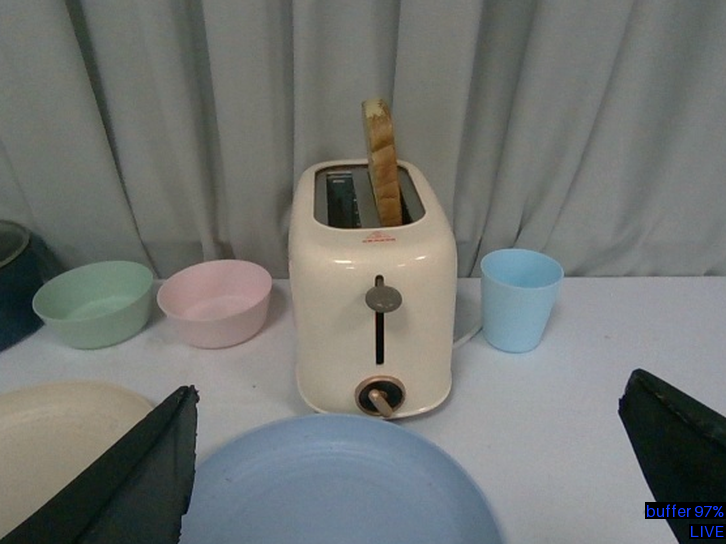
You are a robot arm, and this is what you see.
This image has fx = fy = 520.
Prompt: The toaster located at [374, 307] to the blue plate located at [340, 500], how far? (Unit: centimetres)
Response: Approximately 14.1cm

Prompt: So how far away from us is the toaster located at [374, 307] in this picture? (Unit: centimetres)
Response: Approximately 34.6cm

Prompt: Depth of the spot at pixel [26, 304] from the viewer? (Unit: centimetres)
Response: Approximately 53.2cm

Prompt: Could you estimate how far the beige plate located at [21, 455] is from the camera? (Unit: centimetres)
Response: Approximately 39.4cm

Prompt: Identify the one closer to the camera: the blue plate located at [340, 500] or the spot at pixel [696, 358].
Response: The blue plate located at [340, 500]

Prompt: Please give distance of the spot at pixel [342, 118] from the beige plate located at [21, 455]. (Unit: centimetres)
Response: Approximately 40.7cm

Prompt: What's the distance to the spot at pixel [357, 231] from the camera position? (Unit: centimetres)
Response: Approximately 39.2cm

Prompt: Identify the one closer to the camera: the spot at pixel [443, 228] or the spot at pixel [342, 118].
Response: The spot at pixel [443, 228]

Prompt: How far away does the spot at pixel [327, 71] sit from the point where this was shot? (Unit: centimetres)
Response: Approximately 49.4cm

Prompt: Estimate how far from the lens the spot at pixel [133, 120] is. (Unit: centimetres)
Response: Approximately 51.4cm

